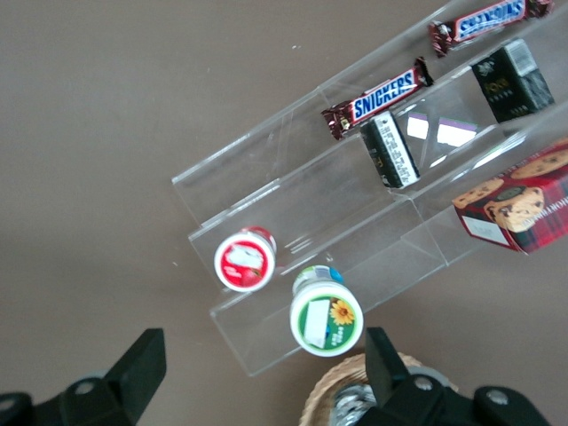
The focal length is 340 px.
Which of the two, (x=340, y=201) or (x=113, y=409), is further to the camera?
(x=340, y=201)

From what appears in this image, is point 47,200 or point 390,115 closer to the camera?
point 390,115

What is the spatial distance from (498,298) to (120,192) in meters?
0.561

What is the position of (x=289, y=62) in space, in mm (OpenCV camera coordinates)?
(2, -207, 467)

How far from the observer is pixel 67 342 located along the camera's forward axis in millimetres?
505

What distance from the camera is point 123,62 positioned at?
1.550 feet

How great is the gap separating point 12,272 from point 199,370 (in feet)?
1.019

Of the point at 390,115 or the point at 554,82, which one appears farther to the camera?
the point at 554,82

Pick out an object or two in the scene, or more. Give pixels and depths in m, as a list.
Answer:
- red gum [244,259]: 0.316 m
- green gum [326,322]: 0.255 m

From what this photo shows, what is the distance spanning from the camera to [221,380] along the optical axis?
50.4 cm

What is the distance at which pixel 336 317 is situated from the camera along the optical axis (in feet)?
0.837

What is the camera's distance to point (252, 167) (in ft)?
1.570

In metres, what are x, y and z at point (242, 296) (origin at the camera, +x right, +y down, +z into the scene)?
(-0.045, 0.083, 0.340)

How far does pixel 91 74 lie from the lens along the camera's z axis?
0.474 meters

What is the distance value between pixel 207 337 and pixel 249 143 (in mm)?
288

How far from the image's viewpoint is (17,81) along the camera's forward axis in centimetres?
47.8

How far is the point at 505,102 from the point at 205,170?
0.369 m

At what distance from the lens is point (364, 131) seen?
0.360 metres
